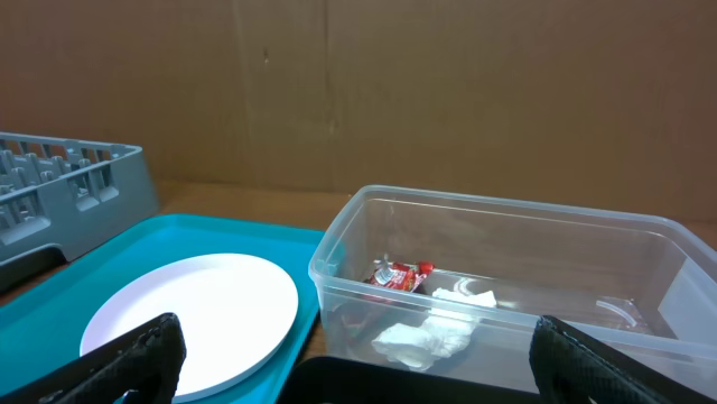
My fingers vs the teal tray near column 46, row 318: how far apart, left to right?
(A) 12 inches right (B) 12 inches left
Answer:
(B)
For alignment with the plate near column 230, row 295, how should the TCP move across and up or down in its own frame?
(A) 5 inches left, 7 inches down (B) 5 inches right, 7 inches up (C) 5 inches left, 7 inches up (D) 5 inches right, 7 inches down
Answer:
(A)
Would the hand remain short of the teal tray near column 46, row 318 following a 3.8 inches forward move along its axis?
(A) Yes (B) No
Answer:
(A)
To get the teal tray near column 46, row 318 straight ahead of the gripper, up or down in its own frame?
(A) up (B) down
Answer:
(B)
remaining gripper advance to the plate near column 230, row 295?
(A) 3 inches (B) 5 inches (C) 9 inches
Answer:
(C)
